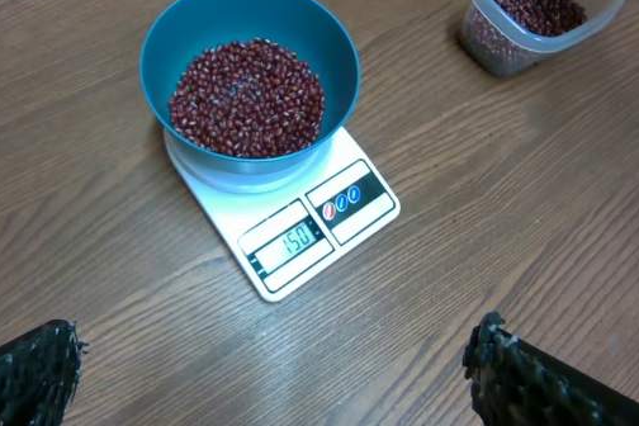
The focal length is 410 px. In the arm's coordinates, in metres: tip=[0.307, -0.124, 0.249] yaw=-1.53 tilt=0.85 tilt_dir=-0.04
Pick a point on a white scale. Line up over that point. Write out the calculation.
White scale: pixel (296, 216)
Going straight down, the gripper lands at: (248, 363)
Gap right in the picture ≈ 0.036 m
Gap up in the picture ≈ 0.118 m
Picture right, in the arm's axes = (cos(yaw), sin(yaw)) = (cos(-1.53), sin(-1.53)) = (0.041, -0.999)
Picture up, in the arm's axes = (-sin(yaw), cos(yaw)) = (0.999, 0.041)
Move = gap right × picture right + gap up × picture up = 0.036 × (0.041, -0.999) + 0.118 × (0.999, 0.041) = (0.119, -0.031) m
Goal = tip + move = (0.307, -0.124) + (0.119, -0.031) = (0.426, -0.155) m
Length of the move = √(0.119² + (-0.031)²) = 0.123 m
Already lined up (within 0.02 m)? 0.123 ≥ 0.02, so no
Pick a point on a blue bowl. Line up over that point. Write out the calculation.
Blue bowl: pixel (236, 9)
Going straight down, the gripper lands at: (248, 363)
Gap right in the picture ≈ -0.023 m
Gap up in the picture ≈ 0.282 m
Picture right, in the arm's axes = (cos(yaw), sin(yaw)) = (cos(-1.53), sin(-1.53)) = (0.041, -0.999)
Picture up, in the arm's axes = (-sin(yaw), cos(yaw)) = (0.999, 0.041)
Move = gap right × picture right + gap up × picture up = -0.023 × (0.041, -0.999) + 0.282 × (0.999, 0.041) = (0.281, 0.035) m
Goal = tip + move = (0.307, -0.124) + (0.281, 0.035) = (0.588, -0.089) m
Length of the move = √(0.281² + 0.035²) = 0.283 m
Already lined up (within 0.02 m)? 0.283 ≥ 0.02, so no
